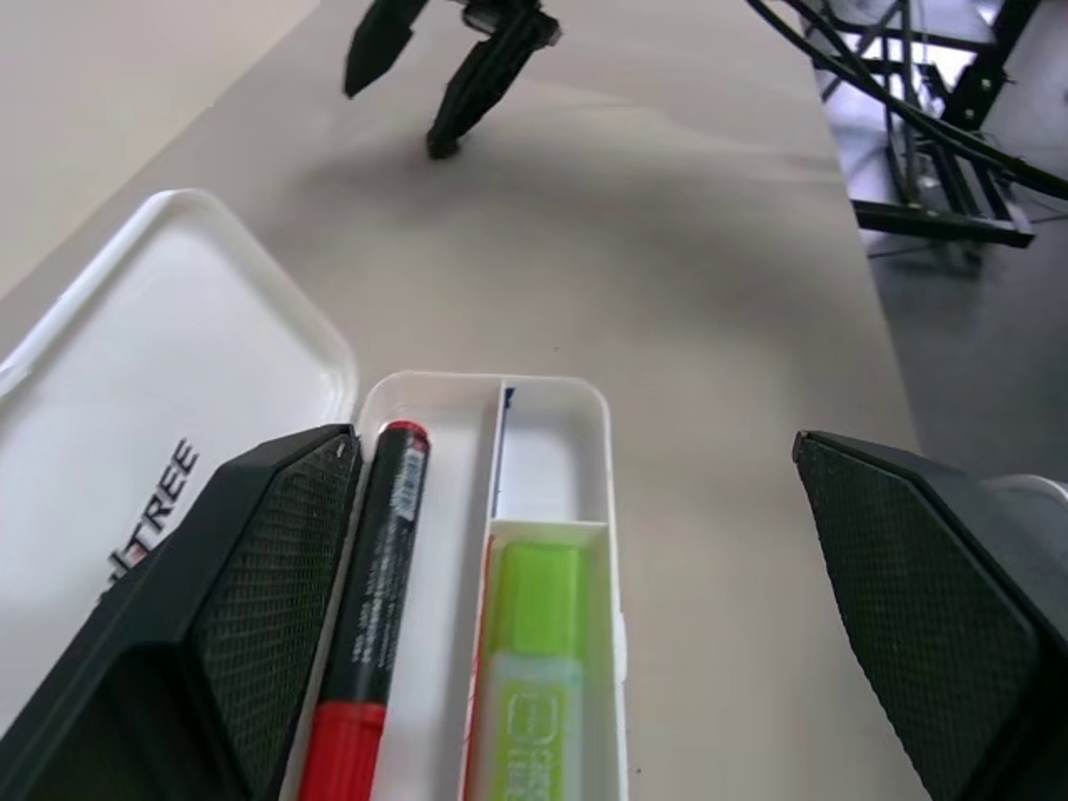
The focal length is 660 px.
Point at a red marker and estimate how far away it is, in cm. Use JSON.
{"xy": [351, 713], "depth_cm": 17.4}
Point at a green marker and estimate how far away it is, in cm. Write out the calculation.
Pixel: (528, 746)
Endpoints: (484, 670), (583, 672)
Apparent size = √((583 − 484)² + (672 − 670)²) = 99 px
Real size ≈ 2.7 cm
Distance from the camera = focal length × real size ÷ apparent size = 660 × 2.7 ÷ 99 = 18.0 cm
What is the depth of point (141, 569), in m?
0.06
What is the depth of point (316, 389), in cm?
23.1
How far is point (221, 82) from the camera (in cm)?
46.3
